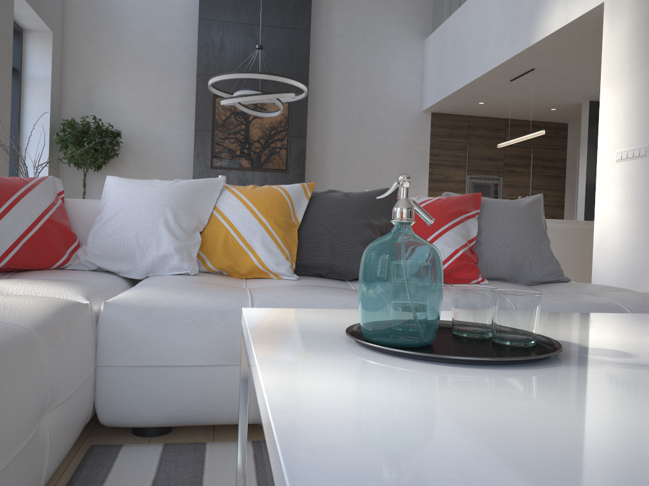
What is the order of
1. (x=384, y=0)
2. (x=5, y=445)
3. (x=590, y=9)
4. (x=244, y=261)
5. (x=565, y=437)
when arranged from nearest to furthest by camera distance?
1. (x=565, y=437)
2. (x=5, y=445)
3. (x=244, y=261)
4. (x=590, y=9)
5. (x=384, y=0)

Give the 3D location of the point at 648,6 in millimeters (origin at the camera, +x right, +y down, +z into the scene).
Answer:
(2237, -1633, 3878)

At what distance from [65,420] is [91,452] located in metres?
0.33

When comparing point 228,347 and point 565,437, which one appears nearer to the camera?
point 565,437

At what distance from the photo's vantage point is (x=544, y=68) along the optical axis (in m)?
6.06

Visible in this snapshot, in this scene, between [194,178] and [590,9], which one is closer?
[590,9]

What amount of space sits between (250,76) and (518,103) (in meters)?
4.11

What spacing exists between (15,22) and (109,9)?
49.9 inches

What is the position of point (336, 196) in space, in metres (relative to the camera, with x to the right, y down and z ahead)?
(0.05, -0.20, 2.40)

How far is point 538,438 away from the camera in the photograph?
1.55 ft

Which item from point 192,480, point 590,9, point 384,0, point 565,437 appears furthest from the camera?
point 384,0

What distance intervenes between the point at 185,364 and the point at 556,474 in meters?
1.29

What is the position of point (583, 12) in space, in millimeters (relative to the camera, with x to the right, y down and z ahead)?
(2116, -1888, 4593)

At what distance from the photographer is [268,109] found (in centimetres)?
759

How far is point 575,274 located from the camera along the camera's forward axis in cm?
547

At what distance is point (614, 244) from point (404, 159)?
14.6ft

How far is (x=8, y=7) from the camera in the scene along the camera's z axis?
5567mm

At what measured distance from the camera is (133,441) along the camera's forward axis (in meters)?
1.60

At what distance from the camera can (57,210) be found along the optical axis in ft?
7.28

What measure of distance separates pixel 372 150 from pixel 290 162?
51.5 inches

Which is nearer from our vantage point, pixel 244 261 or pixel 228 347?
pixel 228 347

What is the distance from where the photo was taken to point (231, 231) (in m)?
2.20

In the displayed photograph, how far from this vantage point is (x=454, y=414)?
528 mm
